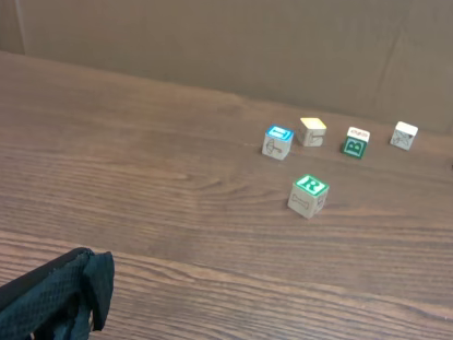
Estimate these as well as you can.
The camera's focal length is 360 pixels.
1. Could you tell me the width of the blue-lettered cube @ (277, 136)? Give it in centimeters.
Looks like 3.5 centimeters.
